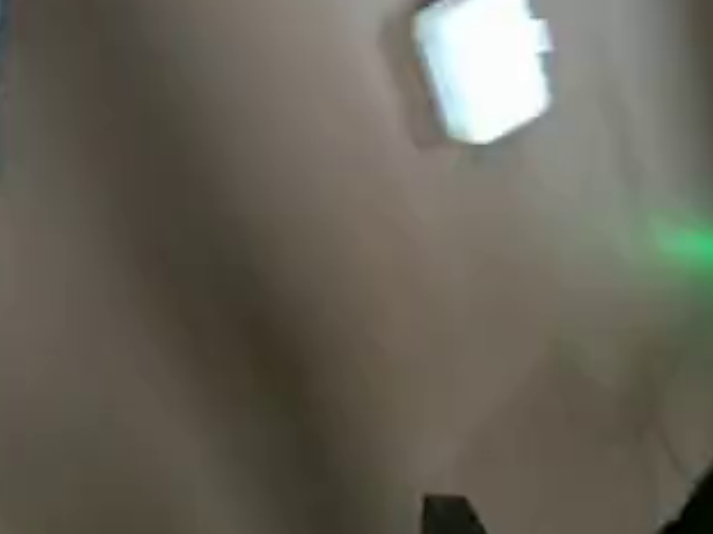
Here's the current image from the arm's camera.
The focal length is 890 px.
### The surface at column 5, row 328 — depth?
0.483 metres

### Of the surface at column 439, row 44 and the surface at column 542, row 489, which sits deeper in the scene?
the surface at column 542, row 489

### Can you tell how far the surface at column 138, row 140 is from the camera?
0.521 metres

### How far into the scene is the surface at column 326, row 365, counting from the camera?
0.661 metres

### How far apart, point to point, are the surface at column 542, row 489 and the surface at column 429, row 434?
0.185 metres

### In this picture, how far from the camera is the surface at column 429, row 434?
0.756 metres

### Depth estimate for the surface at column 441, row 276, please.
0.734 metres

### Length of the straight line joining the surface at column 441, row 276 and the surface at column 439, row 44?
0.186 metres

